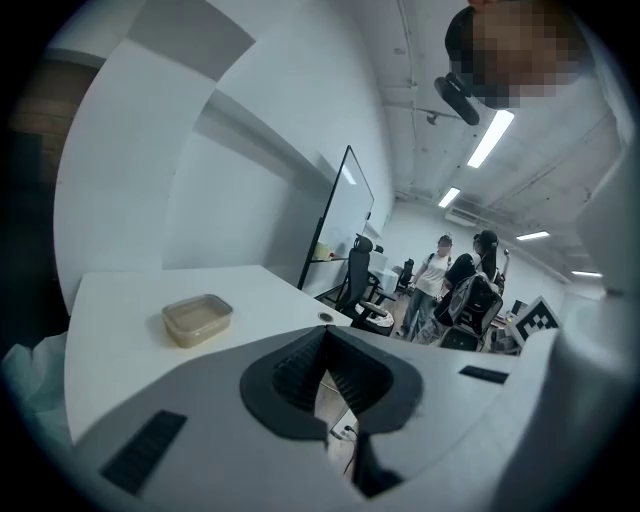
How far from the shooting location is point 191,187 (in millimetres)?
527

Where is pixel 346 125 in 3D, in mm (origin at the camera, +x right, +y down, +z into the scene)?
(212, -1101, 1055)

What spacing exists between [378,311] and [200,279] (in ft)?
3.772

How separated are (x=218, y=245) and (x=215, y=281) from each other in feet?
1.115

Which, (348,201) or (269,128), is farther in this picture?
(348,201)

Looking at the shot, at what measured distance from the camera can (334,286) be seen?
2.714 meters

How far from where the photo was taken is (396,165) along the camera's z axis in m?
2.821

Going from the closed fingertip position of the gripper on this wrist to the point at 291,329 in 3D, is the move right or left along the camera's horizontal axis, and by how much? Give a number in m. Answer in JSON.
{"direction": "left", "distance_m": 0.100}

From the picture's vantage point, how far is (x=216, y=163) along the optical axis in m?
0.578

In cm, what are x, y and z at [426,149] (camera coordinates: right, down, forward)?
(185.5, -185.6, 204.1)

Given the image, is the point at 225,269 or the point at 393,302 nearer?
the point at 225,269

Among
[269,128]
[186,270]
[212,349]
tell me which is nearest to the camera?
[212,349]

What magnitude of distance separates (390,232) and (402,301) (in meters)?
1.929

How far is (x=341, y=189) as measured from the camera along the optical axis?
1.057 m

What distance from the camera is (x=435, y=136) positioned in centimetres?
166.8

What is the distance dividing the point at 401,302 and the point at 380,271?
1.822 m

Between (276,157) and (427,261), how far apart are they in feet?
7.218

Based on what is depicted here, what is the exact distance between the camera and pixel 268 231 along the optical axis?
103.2 cm

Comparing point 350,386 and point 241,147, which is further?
point 241,147

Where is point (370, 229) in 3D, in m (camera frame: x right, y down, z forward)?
(1.006, -0.506, 3.011)

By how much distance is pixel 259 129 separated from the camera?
2.023ft

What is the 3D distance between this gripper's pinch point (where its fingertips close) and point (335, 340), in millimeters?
18

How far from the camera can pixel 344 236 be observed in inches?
56.28

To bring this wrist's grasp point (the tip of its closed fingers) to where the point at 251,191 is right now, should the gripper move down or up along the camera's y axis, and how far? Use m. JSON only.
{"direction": "up", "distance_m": 0.420}

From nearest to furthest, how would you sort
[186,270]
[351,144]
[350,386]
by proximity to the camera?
[350,386] → [186,270] → [351,144]

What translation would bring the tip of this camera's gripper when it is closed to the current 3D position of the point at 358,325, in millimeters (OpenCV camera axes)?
(304, 554, 1083)

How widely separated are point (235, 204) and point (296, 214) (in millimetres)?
534
